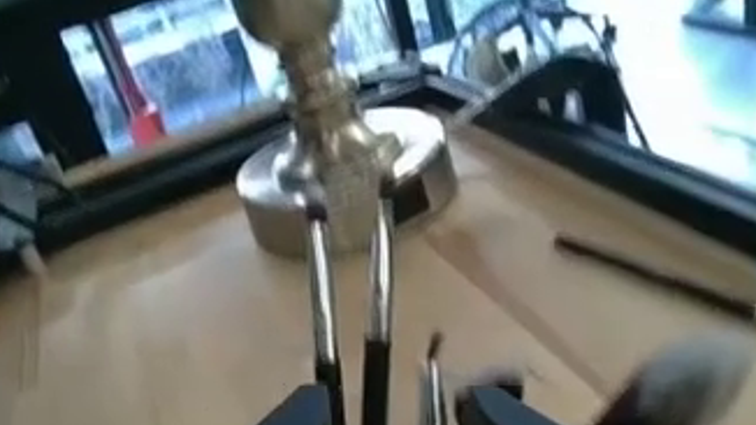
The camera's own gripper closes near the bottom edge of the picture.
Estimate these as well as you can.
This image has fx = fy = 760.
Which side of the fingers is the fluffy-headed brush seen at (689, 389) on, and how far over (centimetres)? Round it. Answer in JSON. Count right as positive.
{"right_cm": 4}

